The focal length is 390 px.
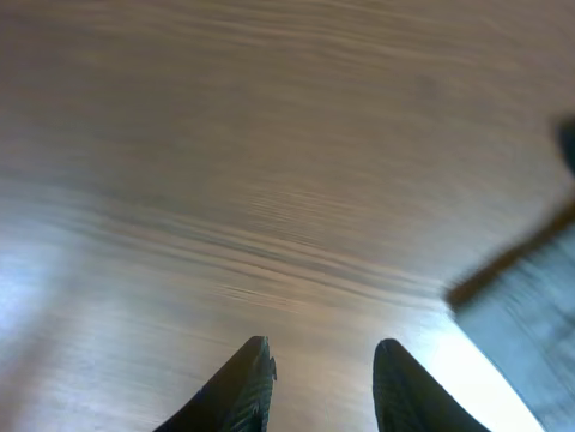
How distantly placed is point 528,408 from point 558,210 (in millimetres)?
158

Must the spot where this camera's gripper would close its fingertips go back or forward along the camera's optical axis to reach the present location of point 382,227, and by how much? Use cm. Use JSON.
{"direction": "forward", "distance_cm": 19.2}

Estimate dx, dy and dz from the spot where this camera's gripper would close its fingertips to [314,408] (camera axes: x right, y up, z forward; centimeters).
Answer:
(1.6, -13.2, 24.0)

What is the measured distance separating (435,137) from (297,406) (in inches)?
9.88

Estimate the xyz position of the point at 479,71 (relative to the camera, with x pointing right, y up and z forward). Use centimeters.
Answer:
(12.9, 9.7, 24.9)

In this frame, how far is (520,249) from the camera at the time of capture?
10.55 inches

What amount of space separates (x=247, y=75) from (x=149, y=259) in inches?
6.71

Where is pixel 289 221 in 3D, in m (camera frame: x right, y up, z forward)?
(0.002, -0.004, 0.301)

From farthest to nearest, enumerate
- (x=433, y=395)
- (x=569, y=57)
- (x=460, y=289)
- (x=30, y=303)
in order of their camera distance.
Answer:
1. (x=30, y=303)
2. (x=460, y=289)
3. (x=569, y=57)
4. (x=433, y=395)

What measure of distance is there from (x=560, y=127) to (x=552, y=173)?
0.101ft

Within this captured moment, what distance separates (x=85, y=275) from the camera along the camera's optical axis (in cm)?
35.1

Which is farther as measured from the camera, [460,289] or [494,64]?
[460,289]

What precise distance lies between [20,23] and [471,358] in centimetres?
43.2

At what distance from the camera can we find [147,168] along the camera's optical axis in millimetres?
315

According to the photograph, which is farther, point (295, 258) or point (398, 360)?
point (295, 258)

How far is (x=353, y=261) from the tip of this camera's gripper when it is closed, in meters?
0.21

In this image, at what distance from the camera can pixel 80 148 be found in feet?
1.06

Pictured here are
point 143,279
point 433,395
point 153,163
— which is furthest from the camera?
point 143,279

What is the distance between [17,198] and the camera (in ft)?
1.14

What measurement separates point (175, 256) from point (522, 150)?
27.5 cm

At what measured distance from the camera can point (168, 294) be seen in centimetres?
33.8

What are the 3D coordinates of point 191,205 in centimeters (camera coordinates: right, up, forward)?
(-7.5, 0.8, 31.5)

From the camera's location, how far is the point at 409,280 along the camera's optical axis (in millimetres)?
291

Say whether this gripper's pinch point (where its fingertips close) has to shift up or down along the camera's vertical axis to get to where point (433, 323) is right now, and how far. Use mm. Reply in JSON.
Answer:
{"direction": "down", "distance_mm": 49}

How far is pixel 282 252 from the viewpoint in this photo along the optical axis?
1.010 ft

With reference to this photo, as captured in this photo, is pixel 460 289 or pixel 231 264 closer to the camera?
pixel 460 289

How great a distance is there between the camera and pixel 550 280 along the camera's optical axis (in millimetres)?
254
